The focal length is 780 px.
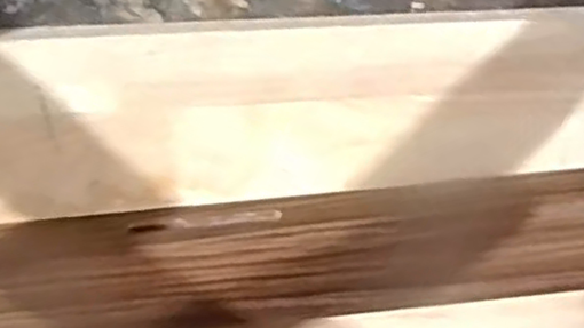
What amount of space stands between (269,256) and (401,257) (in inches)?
3.28

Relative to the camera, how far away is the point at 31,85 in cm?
46.4

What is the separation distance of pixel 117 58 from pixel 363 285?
0.21m

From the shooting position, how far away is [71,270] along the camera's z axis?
0.49 m

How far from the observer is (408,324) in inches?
22.85

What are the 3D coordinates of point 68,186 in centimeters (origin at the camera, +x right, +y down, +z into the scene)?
(-14.1, 1.6, 50.1)

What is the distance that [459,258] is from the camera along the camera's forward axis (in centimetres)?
48.8

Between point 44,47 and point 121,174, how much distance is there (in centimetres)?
8.8

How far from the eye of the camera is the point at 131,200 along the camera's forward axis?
500 millimetres

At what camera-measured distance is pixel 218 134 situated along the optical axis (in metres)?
0.48

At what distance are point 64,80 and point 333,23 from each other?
0.520ft

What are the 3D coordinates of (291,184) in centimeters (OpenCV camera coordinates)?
(0.0, 1.4, 50.9)

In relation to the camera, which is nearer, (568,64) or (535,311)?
(568,64)

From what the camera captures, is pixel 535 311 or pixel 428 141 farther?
pixel 535 311

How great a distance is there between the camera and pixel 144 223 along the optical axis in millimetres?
497

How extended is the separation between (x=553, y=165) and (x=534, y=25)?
0.333ft

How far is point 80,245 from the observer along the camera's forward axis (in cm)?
48.8

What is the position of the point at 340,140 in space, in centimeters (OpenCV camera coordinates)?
(3.1, -1.4, 49.3)

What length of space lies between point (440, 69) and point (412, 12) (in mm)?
37

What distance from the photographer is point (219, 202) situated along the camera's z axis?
1.672ft
